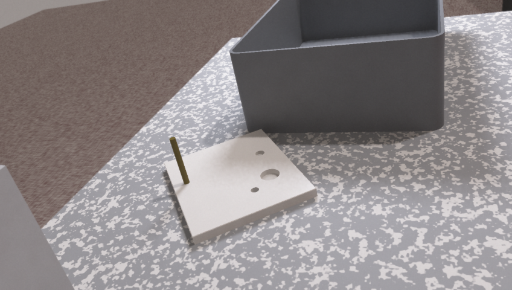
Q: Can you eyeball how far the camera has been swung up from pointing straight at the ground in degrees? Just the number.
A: 61
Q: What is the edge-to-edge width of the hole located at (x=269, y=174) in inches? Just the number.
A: 0.7
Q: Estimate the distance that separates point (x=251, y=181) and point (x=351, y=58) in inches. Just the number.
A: 5.9
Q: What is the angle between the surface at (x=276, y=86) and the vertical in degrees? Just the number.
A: 0
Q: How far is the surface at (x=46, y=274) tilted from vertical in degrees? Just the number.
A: 0
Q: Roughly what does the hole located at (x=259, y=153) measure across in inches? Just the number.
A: 0.4
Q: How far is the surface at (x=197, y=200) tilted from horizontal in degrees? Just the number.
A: 0
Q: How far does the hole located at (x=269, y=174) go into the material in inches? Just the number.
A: 0.2
